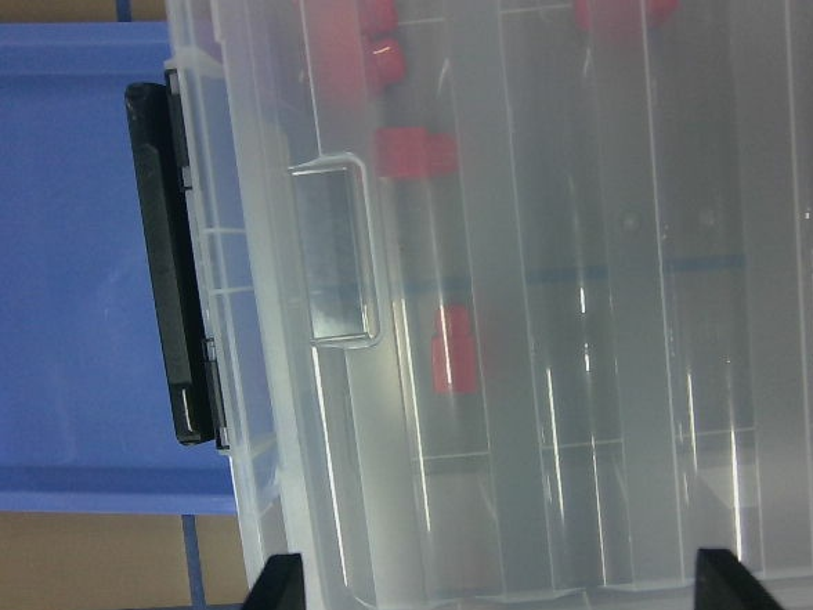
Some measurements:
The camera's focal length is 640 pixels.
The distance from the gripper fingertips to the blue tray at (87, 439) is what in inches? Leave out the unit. 16.8
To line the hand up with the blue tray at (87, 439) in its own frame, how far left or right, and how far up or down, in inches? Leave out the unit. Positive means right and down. -11.1, 2.2
